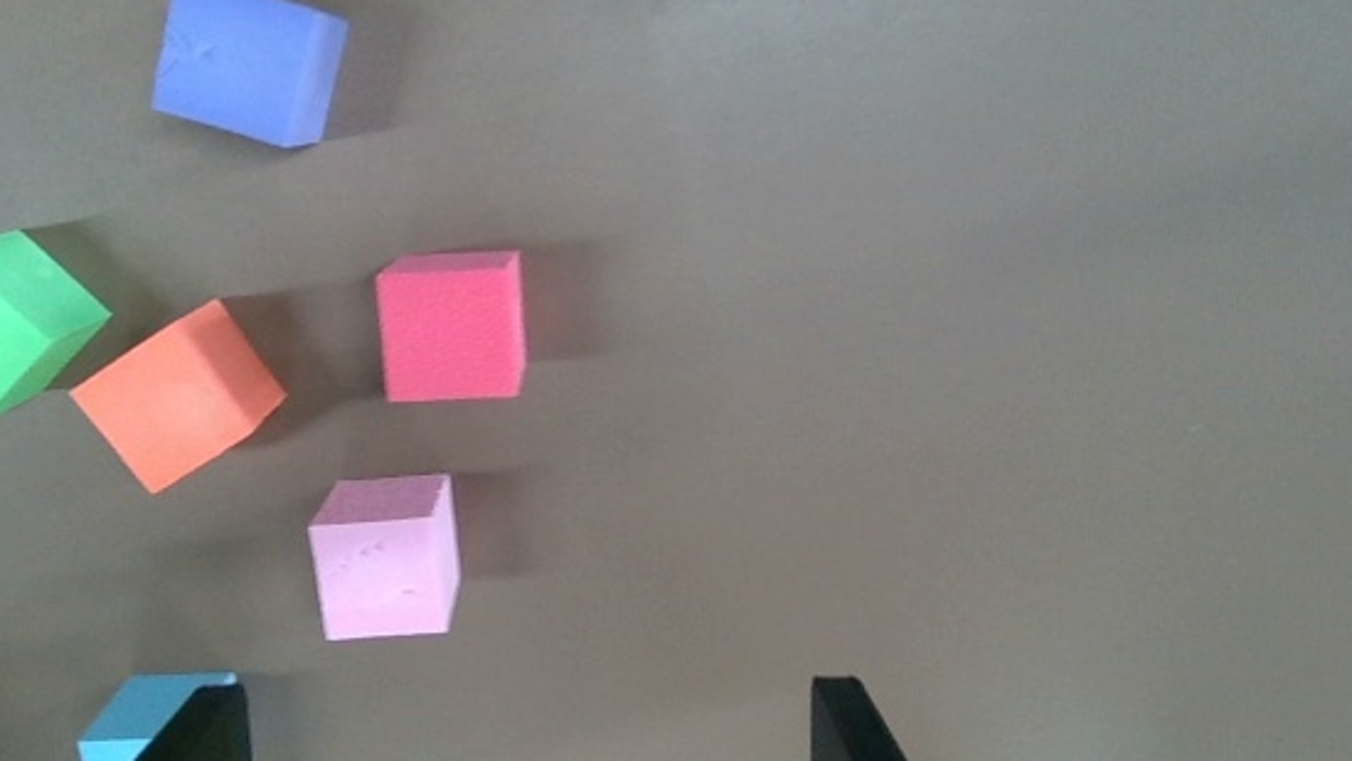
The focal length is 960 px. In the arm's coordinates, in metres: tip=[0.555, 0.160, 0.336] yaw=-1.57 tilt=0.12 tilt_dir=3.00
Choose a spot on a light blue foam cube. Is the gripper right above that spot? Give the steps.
Light blue foam cube: at (148, 703)
Going straight down, the gripper lands at: (576, 312)
Gap right in the picture ≈ -0.236 m
Gap up in the picture ≈ -0.207 m
Picture right, in the arm's axes = (cos(yaw), sin(yaw)) = (cos(-1.57), sin(-1.57)) = (0.001, -1.000)
Picture up, in the arm's axes = (-sin(yaw), cos(yaw)) = (1.000, 0.001)
Move = gap right * picture right + gap up * picture up = -0.236 * (0.001, -1.000) + (-0.207) * (1.000, 0.001) = (-0.207, 0.236) m
Target = tip + move = (0.555, 0.160) + (-0.207, 0.236) = (0.348, 0.396) m
Distance to move = sqrt((-0.207)^2 + 0.236^2) = 0.314 m
Lined up (within 0.02 m)? 0.314 >= 0.02, so no
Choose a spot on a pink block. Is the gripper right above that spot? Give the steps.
Pink block: at (449, 304)
Going straight down, the gripper lands at: (576, 312)
Gap right in the picture ≈ -0.055 m
Gap up in the picture ≈ 0.017 m
Picture right, in the arm's axes = (cos(yaw), sin(yaw)) = (cos(-1.57), sin(-1.57)) = (0.001, -1.000)
Picture up, in the arm's axes = (-sin(yaw), cos(yaw)) = (1.000, 0.001)
Move = gap right * picture right + gap up * picture up = -0.055 * (0.001, -1.000) + 0.017 * (1.000, 0.001) = (0.017, 0.055) m
Target = tip + move = (0.555, 0.160) + (0.017, 0.055) = (0.572, 0.215) m
Distance to move = sqrt(0.017^2 + 0.055^2) = 0.058 m
Lined up (within 0.02 m)? 0.058 >= 0.02, so no
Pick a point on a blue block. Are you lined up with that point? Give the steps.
Blue block: at (252, 62)
Going straight down, the gripper lands at: (576, 312)
Gap right in the picture ≈ -0.134 m
Gap up in the picture ≈ 0.123 m
Picture right, in the arm's axes = (cos(yaw), sin(yaw)) = (cos(-1.57), sin(-1.57)) = (0.001, -1.000)
Picture up, in the arm's axes = (-sin(yaw), cos(yaw)) = (1.000, 0.001)
Move = gap right * picture right + gap up * picture up = -0.134 * (0.001, -1.000) + 0.123 * (1.000, 0.001) = (0.123, 0.134) m
Target = tip + move = (0.555, 0.160) + (0.123, 0.134) = (0.678, 0.294) m
Distance to move = sqrt(0.123^2 + 0.134^2) = 0.182 m
Lined up (within 0.02 m)? 0.182 >= 0.02, so no
